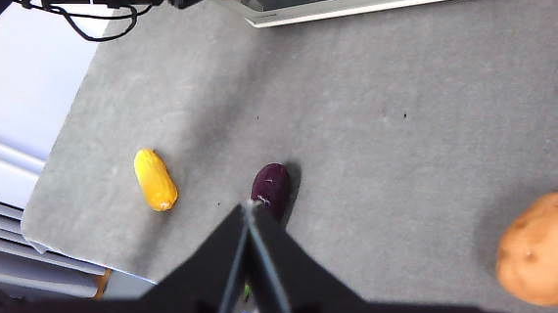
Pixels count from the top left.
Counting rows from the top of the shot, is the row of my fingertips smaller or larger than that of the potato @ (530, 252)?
The row number is smaller for the fingertips.
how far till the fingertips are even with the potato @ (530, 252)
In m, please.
0.161 meters ahead.
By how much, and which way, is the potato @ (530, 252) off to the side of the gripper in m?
Probably 0.209 meters to the right.
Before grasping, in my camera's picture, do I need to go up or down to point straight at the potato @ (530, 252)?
Down, in the image.
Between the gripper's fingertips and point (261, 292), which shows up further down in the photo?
In the photo, point (261, 292) appears further down.
